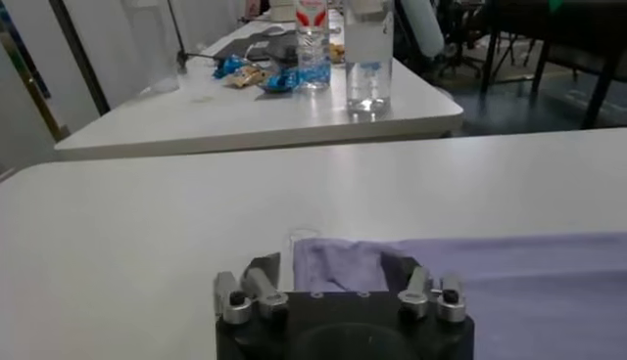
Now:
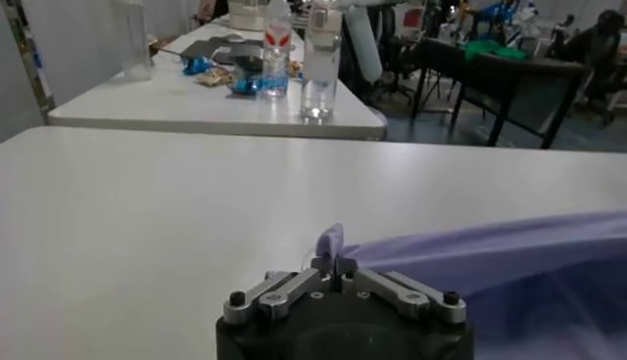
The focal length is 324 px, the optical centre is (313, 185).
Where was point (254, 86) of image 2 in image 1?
[290, 81]
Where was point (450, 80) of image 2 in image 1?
[526, 42]
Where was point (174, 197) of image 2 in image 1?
[163, 261]
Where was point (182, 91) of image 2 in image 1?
[209, 98]
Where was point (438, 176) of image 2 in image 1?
[572, 188]
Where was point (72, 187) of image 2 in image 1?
[39, 253]
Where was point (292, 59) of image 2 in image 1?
[335, 42]
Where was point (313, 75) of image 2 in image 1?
[359, 57]
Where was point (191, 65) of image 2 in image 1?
[221, 66]
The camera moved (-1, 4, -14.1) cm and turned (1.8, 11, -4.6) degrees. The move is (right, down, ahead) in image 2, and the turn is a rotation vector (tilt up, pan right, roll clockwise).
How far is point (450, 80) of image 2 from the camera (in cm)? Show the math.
Same point in image 1: (526, 42)
Lens distortion: small
With the camera's turn undone = (526, 42) rotated by (-1.8, -11, 4.6) degrees = (453, 81)
Disparity in x = 453 − 450 = 3 px, too small to triangulate
Depth by eye ≈ 418.4 cm
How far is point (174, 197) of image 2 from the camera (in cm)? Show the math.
Same point in image 1: (163, 261)
Lens distortion: small
With the camera's turn undone = (163, 261) rotated by (-1.8, -11, 4.6) degrees = (70, 265)
Disparity in x = 70 − 174 = -104 px
Pixels from centre = 70 − 313 = -243 px
Depth = (focal length × move right − pixels from centre × move ahead) ÷ disparity = (324 × (-1) − (-243) × (-14.1)) ÷ (-104) = (-324 − 3426.3) ÷ (-104) = -3750.3 ÷ (-104) = 36.1 cm
